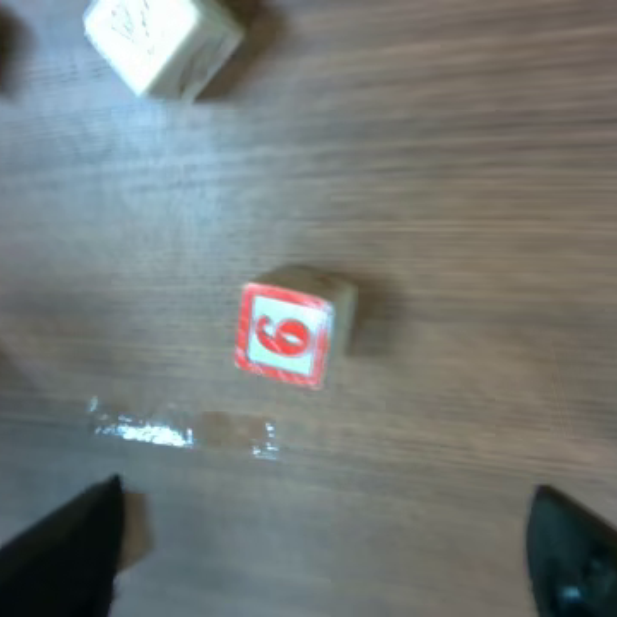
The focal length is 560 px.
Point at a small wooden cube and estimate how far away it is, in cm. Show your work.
Position in the image: (165, 41)
Opposite edges: (98, 50), (233, 50)
Size in pixels = 233 - 98 = 135 px
True size: about 4.4 cm
Depth = focal length * true size / size in pixels = 560 * 4.4 / 135 = 18.3 cm
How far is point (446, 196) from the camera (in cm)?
18.6
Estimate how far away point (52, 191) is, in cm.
23.2
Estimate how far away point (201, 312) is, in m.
0.225
